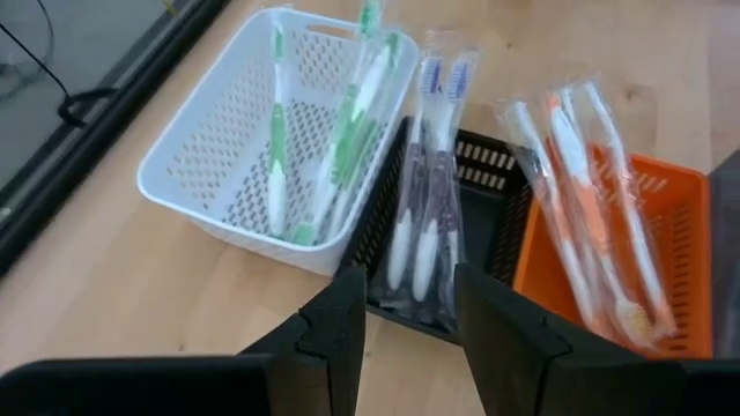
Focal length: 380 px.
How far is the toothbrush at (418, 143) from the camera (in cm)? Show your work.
True span ≈ 17.0 cm
Edge pixels: (395, 290), (432, 57)
Span in pixels = √((432 − 395)² + (290 − 57)²) = 236 px
Distance = focal length × true span ÷ span in pixels = 380 × 17.0 ÷ 236 = 27.4 cm
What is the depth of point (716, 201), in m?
0.248
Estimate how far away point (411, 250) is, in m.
0.272
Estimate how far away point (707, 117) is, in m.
0.354
